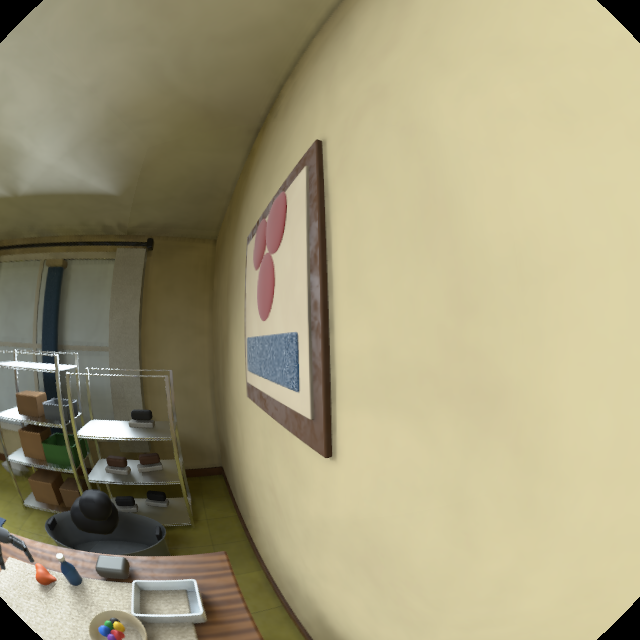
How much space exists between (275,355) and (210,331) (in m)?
2.20

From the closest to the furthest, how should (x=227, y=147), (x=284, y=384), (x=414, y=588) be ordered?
1. (x=414, y=588)
2. (x=284, y=384)
3. (x=227, y=147)

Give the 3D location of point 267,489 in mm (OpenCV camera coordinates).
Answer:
(-205, 662, 829)

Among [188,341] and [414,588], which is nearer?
[414,588]

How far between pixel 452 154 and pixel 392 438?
0.36 meters

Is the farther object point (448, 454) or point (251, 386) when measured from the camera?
point (251, 386)

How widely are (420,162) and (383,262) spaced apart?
0.476 ft

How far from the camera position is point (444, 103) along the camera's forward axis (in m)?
0.21

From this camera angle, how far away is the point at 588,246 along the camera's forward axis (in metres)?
0.11

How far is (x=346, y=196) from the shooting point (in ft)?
1.33

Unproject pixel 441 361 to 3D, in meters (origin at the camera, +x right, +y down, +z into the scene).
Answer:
(0.129, 0.044, 0.247)

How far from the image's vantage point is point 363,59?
1.099 feet

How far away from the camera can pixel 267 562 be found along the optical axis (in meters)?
0.98

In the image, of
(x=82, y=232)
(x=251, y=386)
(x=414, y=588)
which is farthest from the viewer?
(x=82, y=232)

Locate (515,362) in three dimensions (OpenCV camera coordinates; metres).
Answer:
(0.170, 0.037, 0.174)

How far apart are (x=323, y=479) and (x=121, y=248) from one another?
274.2cm

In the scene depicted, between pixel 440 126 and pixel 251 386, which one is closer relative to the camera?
pixel 440 126

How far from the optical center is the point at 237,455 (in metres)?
1.39

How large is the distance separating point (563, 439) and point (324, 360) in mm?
373

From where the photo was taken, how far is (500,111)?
152mm

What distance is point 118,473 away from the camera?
1269 mm

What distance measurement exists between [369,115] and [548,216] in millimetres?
353

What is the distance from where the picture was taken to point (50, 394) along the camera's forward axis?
1440mm
